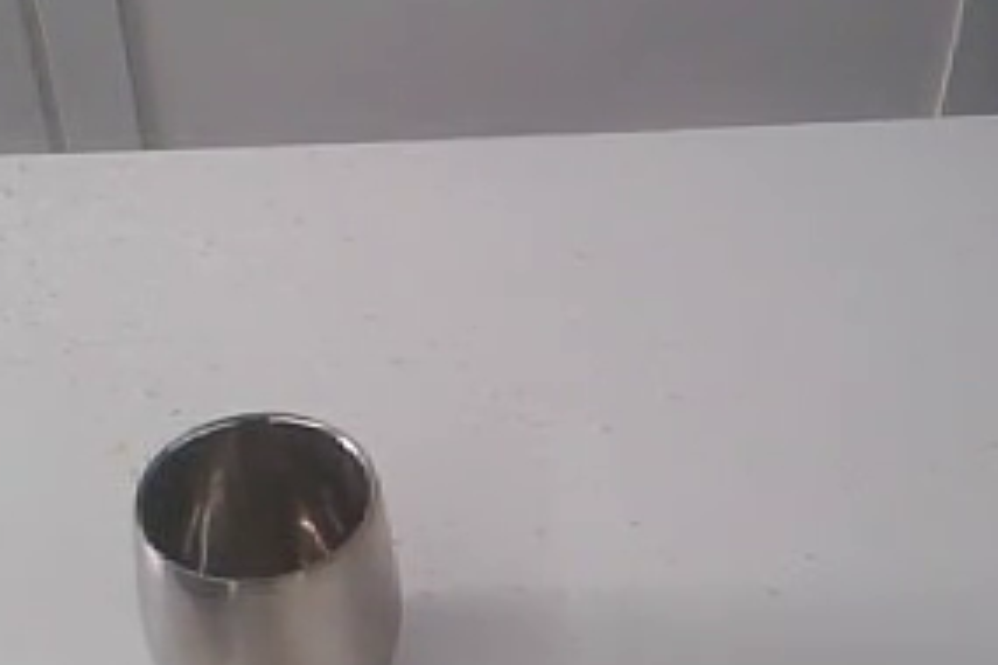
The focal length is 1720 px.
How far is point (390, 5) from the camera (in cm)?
110.1
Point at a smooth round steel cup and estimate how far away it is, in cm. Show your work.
Position in the image: (260, 530)
Endpoints: (143, 597), (392, 562)
Size in the image = √((392 − 143)² + (597 − 562)²) = 251 px
Physical size ≈ 6.9 cm
Distance = focal length × physical size ÷ size in the image = 1720 × 6.9 ÷ 251 = 47.3 cm
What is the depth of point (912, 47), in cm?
110.0
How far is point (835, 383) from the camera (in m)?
0.591
